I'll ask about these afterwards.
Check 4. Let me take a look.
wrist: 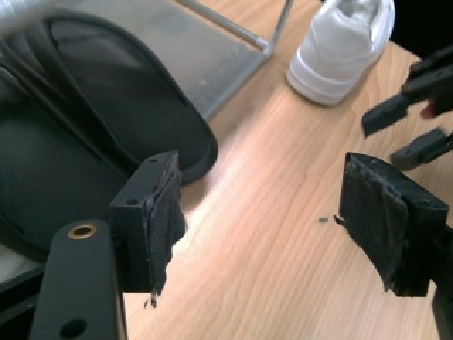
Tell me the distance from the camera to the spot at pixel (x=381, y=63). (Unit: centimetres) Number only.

46.1

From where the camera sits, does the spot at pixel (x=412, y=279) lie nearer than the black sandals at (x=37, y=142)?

yes

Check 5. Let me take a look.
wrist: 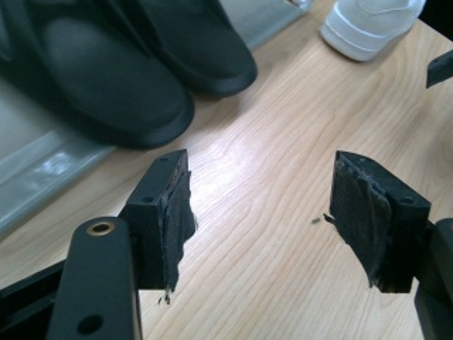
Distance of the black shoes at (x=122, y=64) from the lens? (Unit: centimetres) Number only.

25.1

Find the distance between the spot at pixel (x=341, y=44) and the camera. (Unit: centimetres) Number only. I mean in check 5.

38.1

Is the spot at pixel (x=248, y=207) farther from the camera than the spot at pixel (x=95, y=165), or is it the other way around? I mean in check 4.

spot at pixel (x=248, y=207)

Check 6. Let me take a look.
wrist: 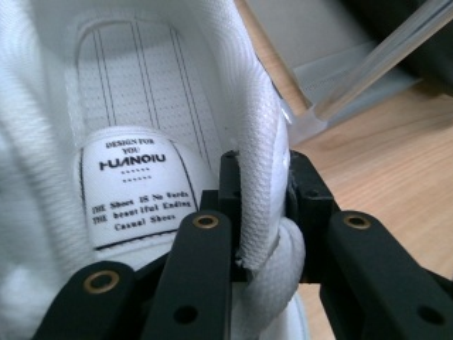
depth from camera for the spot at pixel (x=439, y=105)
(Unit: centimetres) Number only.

24.0

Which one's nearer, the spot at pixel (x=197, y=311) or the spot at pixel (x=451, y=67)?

spot at pixel (x=197, y=311)

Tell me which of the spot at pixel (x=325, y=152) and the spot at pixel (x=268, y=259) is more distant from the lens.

spot at pixel (x=325, y=152)

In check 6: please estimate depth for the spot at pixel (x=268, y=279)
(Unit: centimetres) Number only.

7.5

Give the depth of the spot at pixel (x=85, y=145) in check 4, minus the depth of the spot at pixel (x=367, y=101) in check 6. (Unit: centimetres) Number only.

4.2

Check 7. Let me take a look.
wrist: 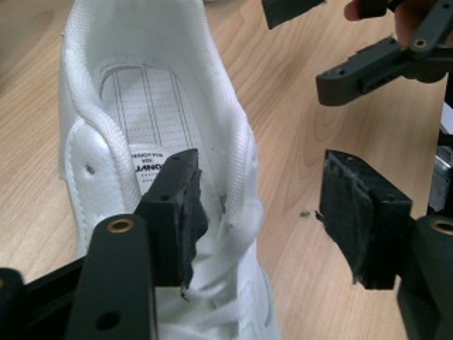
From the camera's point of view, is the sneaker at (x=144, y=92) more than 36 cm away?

no

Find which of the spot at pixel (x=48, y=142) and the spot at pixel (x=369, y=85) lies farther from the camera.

spot at pixel (x=48, y=142)

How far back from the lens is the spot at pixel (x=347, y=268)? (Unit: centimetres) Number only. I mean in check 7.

23.0

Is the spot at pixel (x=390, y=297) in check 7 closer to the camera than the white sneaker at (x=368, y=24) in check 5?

yes

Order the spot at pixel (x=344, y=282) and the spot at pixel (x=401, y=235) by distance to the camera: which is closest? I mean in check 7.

spot at pixel (x=401, y=235)

